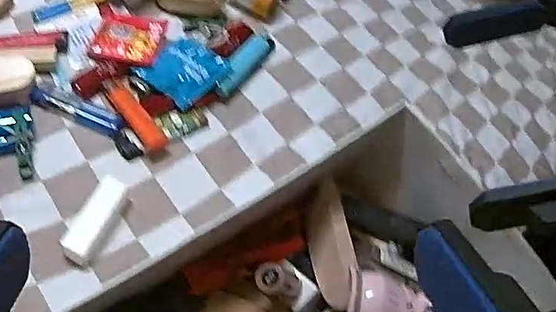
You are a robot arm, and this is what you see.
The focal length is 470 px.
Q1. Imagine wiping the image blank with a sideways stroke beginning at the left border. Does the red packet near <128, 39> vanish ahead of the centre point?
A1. Yes

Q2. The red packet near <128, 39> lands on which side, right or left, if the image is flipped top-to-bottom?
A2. Left

